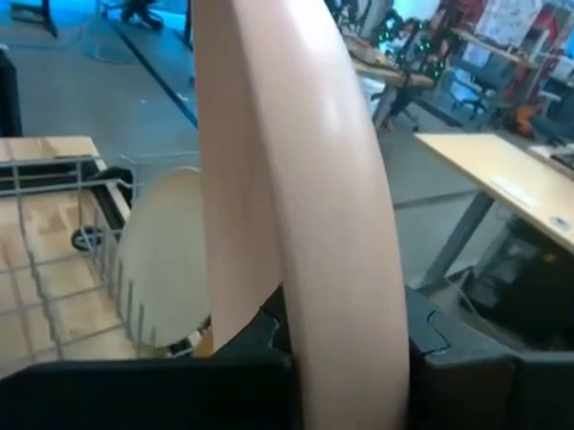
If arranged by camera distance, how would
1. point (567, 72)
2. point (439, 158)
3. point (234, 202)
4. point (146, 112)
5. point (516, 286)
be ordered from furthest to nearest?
point (567, 72) → point (146, 112) → point (516, 286) → point (439, 158) → point (234, 202)

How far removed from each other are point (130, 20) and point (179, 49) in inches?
24.25

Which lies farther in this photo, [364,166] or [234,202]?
[234,202]

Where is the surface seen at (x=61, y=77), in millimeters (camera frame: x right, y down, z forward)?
(-1636, -1007, 2906)

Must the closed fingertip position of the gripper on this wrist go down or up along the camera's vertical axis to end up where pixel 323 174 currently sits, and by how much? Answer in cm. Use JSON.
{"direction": "up", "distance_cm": 2.4}

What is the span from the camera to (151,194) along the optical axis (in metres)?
0.479

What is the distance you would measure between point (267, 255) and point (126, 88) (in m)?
3.265

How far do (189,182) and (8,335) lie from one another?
0.891 ft

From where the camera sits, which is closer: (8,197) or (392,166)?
(8,197)

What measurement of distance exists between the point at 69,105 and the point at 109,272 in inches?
98.06

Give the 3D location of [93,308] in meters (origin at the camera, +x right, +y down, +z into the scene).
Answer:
(-0.248, 0.121, 0.516)

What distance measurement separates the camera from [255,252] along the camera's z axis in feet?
0.661

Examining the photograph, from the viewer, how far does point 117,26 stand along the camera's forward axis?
13.393ft

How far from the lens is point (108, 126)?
254.3 cm

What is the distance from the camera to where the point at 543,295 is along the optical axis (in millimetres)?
1791

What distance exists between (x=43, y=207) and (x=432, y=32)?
3.661 metres

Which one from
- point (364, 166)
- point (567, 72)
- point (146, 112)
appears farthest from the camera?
point (567, 72)

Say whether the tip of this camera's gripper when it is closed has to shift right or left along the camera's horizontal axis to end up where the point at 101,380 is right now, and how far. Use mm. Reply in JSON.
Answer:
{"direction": "left", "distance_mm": 34}

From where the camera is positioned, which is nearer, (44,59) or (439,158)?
(439,158)

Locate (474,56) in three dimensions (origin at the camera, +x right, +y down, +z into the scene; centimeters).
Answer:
(224.1, -189.7, 447.2)

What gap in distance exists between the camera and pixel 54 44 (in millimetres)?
3353

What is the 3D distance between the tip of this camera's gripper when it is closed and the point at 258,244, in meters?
0.096

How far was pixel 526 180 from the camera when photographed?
5.185 feet

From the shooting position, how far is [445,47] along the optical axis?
11.407 feet

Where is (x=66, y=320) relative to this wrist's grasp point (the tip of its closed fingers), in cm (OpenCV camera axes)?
(-28.8, 11.3, 38.6)

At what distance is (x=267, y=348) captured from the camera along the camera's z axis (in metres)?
0.062

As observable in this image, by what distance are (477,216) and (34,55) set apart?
3353 mm
